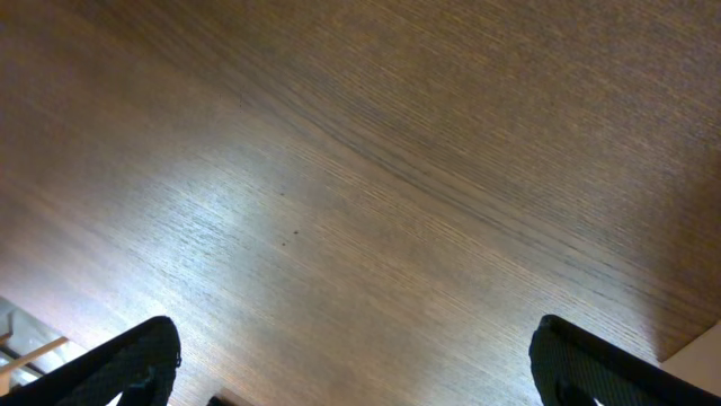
**Camera distance of the spot at pixel (329, 363) (centimeters)? Round it. Reply in plain English.**
The distance between the lens and the spot at pixel (329, 363) is 34cm.

**Camera distance of the spot at pixel (517, 118) (centimeters)? Round it. Reply in plain English.**
The distance between the lens and the spot at pixel (517, 118) is 22cm.

**Camera distance of the spot at pixel (553, 247) (centimeters)? Round it. Reply in plain English.**
The distance between the lens and the spot at pixel (553, 247) is 24cm.

**Camera distance of the spot at pixel (91, 354) (centimeters)? Round it. Reply in plain English.**
The distance between the lens and the spot at pixel (91, 354) is 7cm.

**Camera distance of the spot at pixel (601, 147) (centimeters)? Round it. Reply in plain English.**
The distance between the lens and the spot at pixel (601, 147) is 22cm.

**Camera distance of the spot at pixel (409, 190) (centimeters)? Round it. Reply in plain English.**
The distance between the lens and the spot at pixel (409, 190) is 26cm.

**need distance the spot at pixel (329, 363) to the spot at pixel (553, 247)
Use centimeters. Round it. Reply in plain English.**
distance from the spot at pixel (329, 363) to the spot at pixel (553, 247) is roughly 22cm

